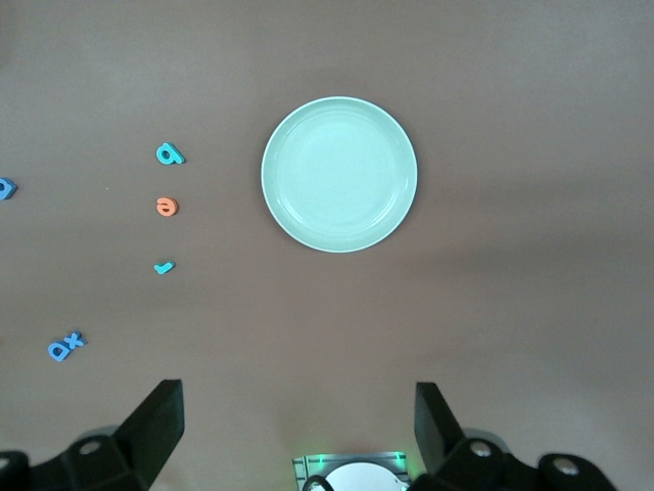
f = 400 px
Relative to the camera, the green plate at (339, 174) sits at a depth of 524 mm.
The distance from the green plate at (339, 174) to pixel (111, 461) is 454 mm.
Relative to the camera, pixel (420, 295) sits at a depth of 580 mm.
